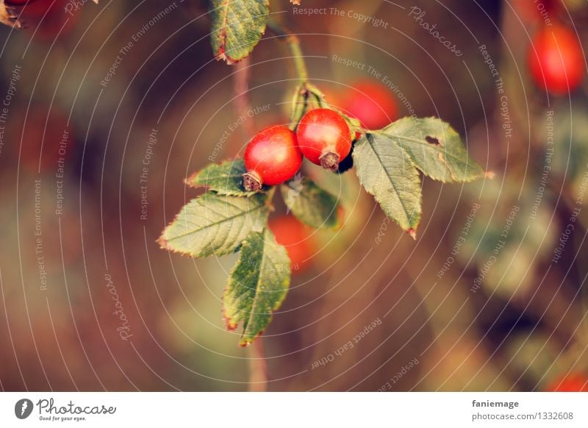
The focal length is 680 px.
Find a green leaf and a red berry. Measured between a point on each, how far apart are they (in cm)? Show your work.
Green leaf: at (256, 284), depth: about 15.8 cm
Red berry: at (556, 60), depth: about 19.0 cm
Offset across the image: about 10.2 cm
Depth offset = 19.0 - 15.8 = 3.2 cm
Distance = sqrt(offset across the image^2 + depth offset^2) = sqrt(10.2^2 + 3.2^2) = 10.7 cm
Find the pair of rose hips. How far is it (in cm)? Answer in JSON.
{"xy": [292, 147], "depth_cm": 14.3}
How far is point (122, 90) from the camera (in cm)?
18.4
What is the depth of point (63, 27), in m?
0.179
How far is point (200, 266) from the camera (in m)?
0.192
